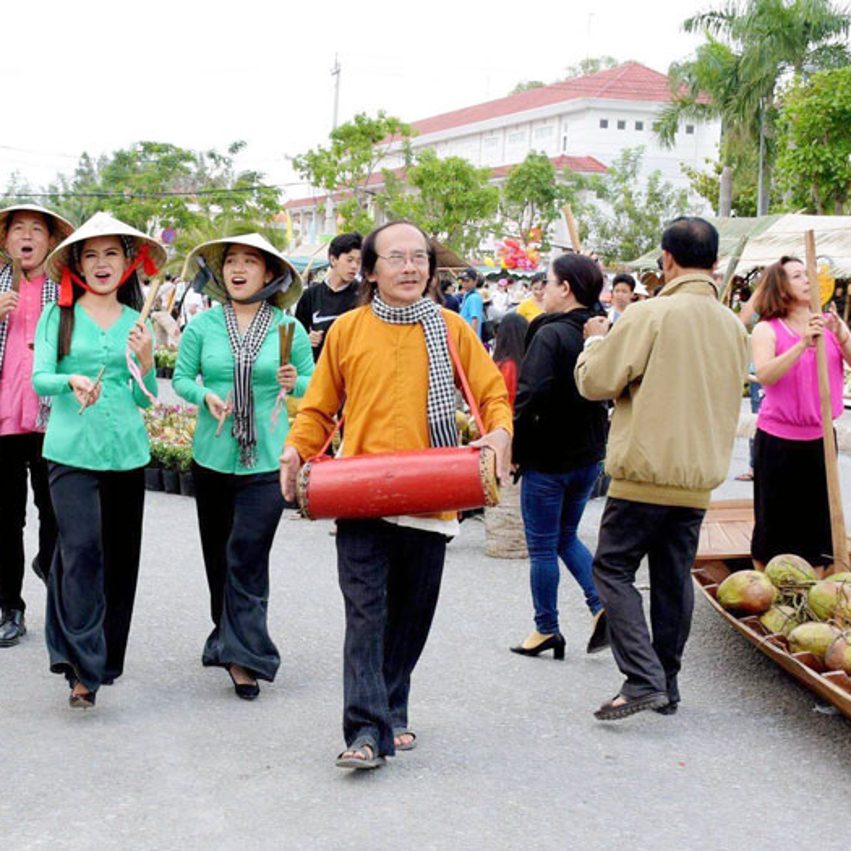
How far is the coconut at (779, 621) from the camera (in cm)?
574.2
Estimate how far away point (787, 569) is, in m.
6.064
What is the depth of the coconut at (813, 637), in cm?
536.7
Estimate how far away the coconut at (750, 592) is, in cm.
596.1
